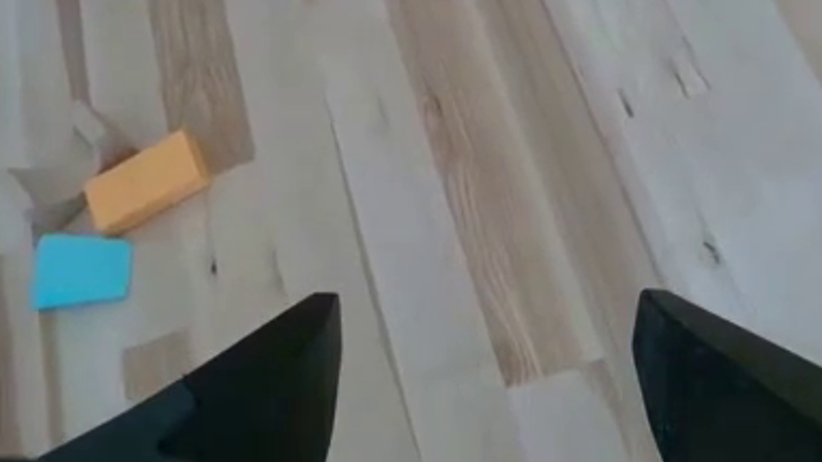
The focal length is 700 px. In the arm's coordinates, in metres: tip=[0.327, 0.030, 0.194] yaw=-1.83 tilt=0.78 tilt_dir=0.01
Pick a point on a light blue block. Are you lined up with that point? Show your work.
Light blue block: at (80, 263)
Going straight down, the gripper lands at: (570, 423)
Gap right in the picture ~ -0.232 m
Gap up in the picture ~ 0.078 m
Picture right, in the arm's axes = (cos(yaw), sin(yaw)) = (cos(-1.83), sin(-1.83)) = (-0.256, -0.967)
Picture up, in the arm's axes = (-sin(yaw), cos(yaw)) = (0.967, -0.256)
Move = gap right * picture right + gap up * picture up = -0.232 * (-0.256, -0.967) + 0.078 * (0.967, -0.256) = (0.135, 0.204) m
New position = tip + move = (0.327, 0.030) + (0.135, 0.204) = (0.462, 0.234) m
Distance to move = sqrt(0.135**2 + 0.204**2) = 0.245 m
Lined up (within 0.02 m)? 0.245 >= 0.02, so no
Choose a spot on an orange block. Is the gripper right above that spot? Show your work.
Orange block: at (147, 185)
Going straight down, the gripper lands at: (570, 423)
Gap right in the picture ~ -0.201 m
Gap up in the picture ~ 0.117 m
Picture right, in the arm's axes = (cos(yaw), sin(yaw)) = (cos(-1.83), sin(-1.83)) = (-0.256, -0.967)
Picture up, in the arm's axes = (-sin(yaw), cos(yaw)) = (0.967, -0.256)
Move = gap right * picture right + gap up * picture up = -0.201 * (-0.256, -0.967) + 0.117 * (0.967, -0.256) = (0.165, 0.164) m
New position = tip + move = (0.327, 0.030) + (0.165, 0.164) = (0.492, 0.194) m
Distance to move = sqrt(0.165**2 + 0.164**2) = 0.233 m
Lined up (within 0.02 m)? 0.233 >= 0.02, so no
